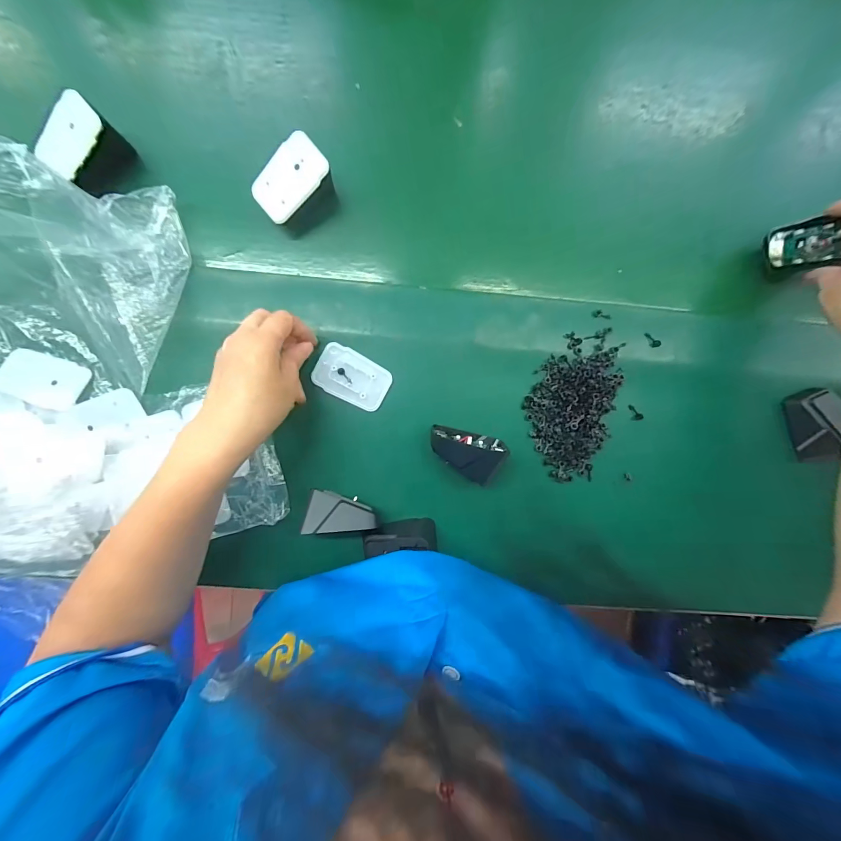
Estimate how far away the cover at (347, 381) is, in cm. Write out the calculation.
Edge pixels: (318, 359), (387, 393)
Real size ≈ 7.3 cm
Size in the image = √((387 - 318)² + (393 - 359)²) = 77 px
Focal length ≈ 360 px
Distance from the camera = focal length × real size / size in the image = 360 × 7.3 / 77 = 34.1 cm
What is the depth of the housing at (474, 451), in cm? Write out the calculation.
Edge pixels: (430, 429), (508, 456)
Real size ≈ 7.5 cm
Size in the image = √((508 - 430)² + (456 - 429)²) = 83 px
Distance from the camera = focal length × real size / size in the image = 360 × 7.5 / 83 = 32.5 cm
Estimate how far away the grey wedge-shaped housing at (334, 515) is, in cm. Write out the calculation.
Edge pixels: (301, 527), (377, 524)
Real size ≈ 6.8 cm
Size in the image = √((377 - 301)² + (527 - 524)²) = 76 px
Distance from the camera = focal length × real size / size in the image = 360 × 6.8 / 76 = 32.2 cm
